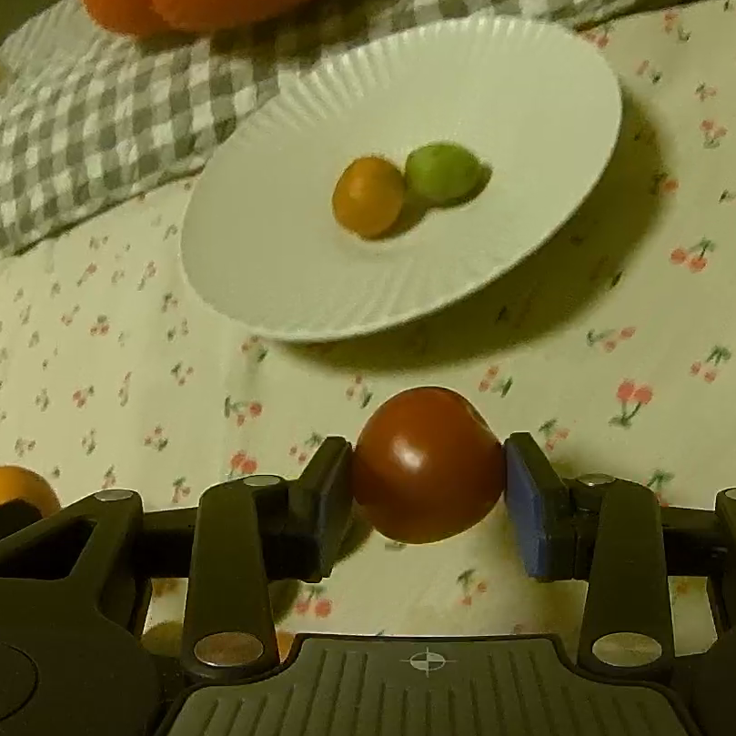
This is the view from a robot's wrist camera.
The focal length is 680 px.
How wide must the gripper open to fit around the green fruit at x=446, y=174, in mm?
32
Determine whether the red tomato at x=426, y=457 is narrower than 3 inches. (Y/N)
Y
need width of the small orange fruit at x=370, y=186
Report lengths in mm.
32
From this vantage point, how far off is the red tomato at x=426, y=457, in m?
0.130
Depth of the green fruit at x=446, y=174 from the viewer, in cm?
30.0
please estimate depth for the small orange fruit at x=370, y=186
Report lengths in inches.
11.8
